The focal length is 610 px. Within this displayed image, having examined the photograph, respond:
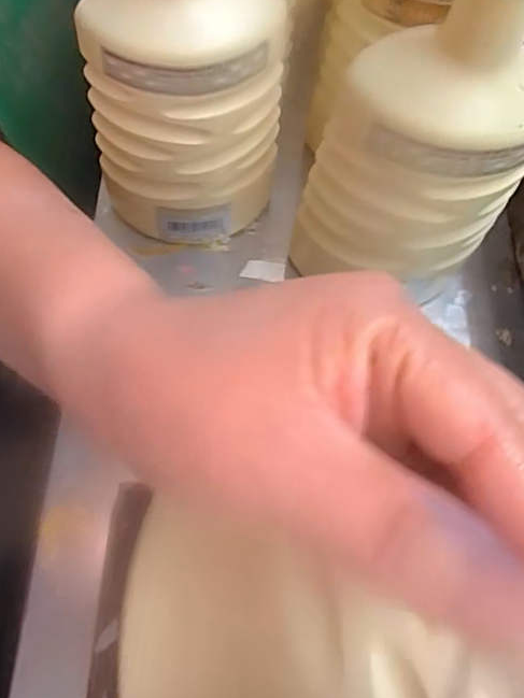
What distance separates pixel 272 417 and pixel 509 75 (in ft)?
0.585

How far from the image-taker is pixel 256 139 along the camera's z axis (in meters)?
0.318

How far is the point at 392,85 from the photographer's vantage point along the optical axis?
0.239 m

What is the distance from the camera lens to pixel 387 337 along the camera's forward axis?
14.9 centimetres

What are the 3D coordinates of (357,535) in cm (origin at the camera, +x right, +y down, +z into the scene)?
(1.9, 3.4, 14.0)

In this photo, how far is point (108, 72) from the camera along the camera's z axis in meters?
0.260

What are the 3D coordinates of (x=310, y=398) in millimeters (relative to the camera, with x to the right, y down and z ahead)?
(10, 9, 149)

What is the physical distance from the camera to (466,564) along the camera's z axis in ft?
0.446

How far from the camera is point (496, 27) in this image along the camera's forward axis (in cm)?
21.4

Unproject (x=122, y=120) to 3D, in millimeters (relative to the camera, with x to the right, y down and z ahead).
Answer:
(-73, -120, 293)

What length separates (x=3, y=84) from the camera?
1.712 ft

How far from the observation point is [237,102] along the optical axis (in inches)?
10.98

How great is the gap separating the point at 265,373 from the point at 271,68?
0.622ft

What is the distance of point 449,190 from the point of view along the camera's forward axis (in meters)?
0.272

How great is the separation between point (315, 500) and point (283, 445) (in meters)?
0.012
